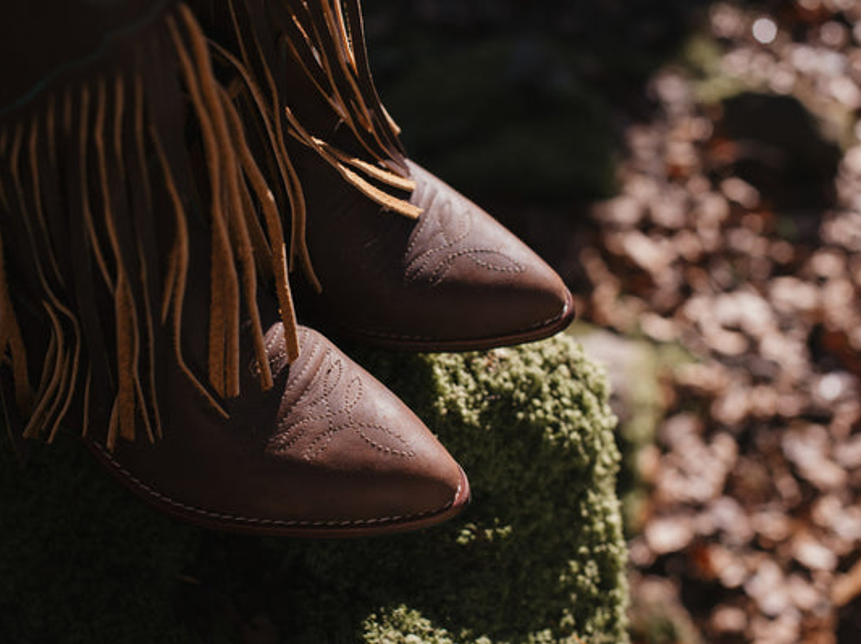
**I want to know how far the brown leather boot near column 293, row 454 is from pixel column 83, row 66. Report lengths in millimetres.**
Approximately 196 millimetres.

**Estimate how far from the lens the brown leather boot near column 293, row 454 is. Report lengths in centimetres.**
Approximately 60.4 centimetres.

